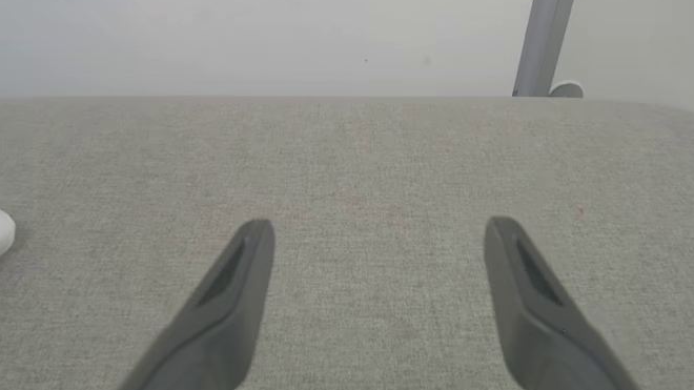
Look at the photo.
Is the point at (379, 89) nearer the camera than the point at (303, 163) is?
=> nope
What distance separates the point at (452, 270) from the camera? Report lengths in cm.
=> 25.7 cm
Which is the more faraway one, the point at (345, 136) or the point at (361, 238)?
=> the point at (345, 136)
Compute the depth of the point at (567, 209) in camera coordinates. Report lengths in cm.
=> 29.4 cm
Distance of the point at (379, 89) relative to the point at (345, 136)? Report lengths in cm.
=> 26.7 cm
